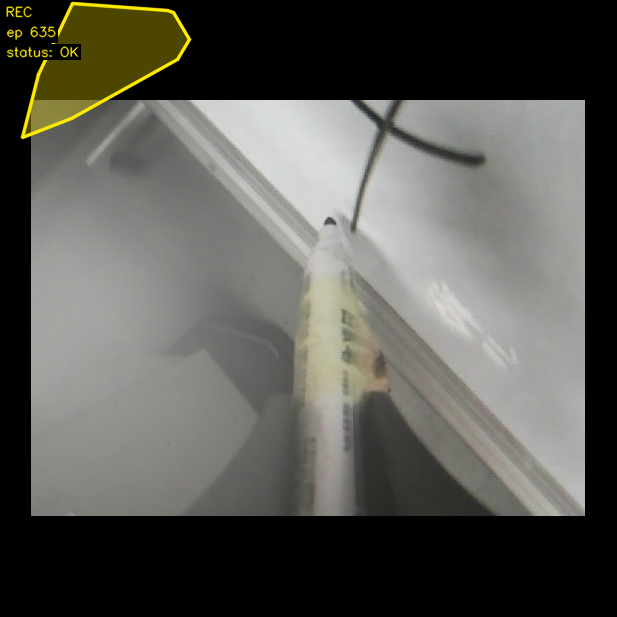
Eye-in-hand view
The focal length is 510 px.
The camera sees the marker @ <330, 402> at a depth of eleven centimetres.
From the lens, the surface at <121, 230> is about one hundred seventeen centimetres away.
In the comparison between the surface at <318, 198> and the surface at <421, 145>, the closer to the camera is the surface at <421, 145>.
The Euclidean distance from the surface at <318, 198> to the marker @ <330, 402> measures ten centimetres.
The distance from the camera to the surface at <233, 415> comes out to eighty-four centimetres.
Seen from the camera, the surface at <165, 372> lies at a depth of eighty centimetres.
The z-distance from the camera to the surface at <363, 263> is nineteen centimetres.
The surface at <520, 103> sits twelve centimetres from the camera.
